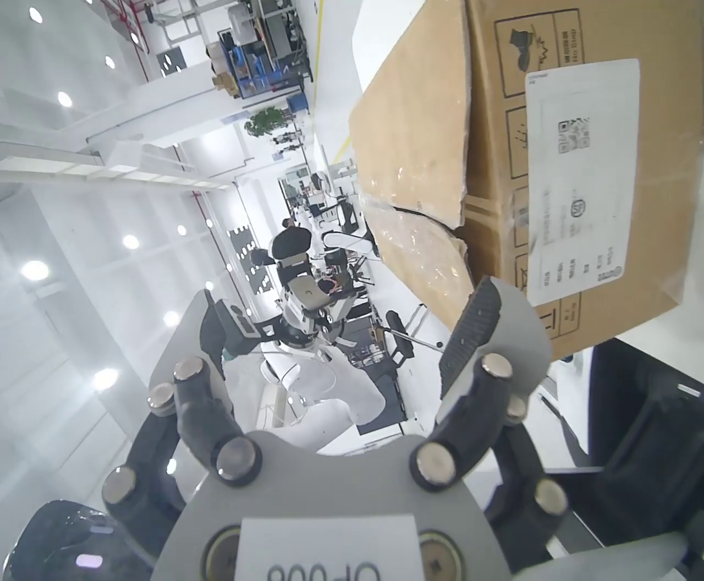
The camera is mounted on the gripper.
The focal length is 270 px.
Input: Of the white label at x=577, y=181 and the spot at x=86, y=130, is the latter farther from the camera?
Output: Yep.
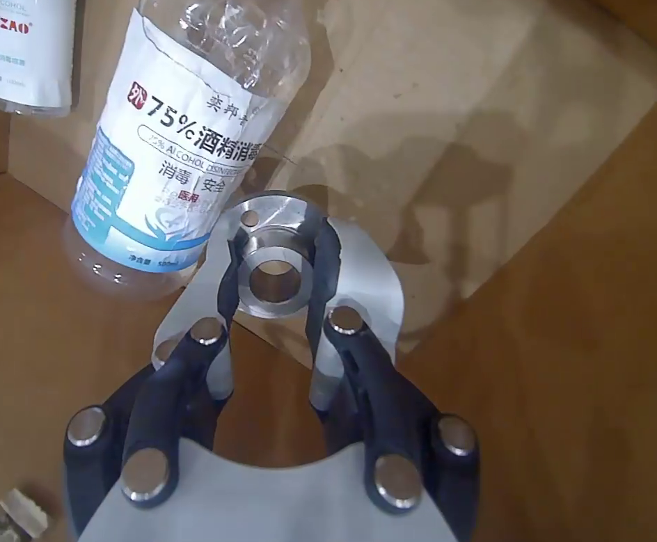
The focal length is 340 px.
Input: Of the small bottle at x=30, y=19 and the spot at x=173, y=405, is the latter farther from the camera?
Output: Nope.
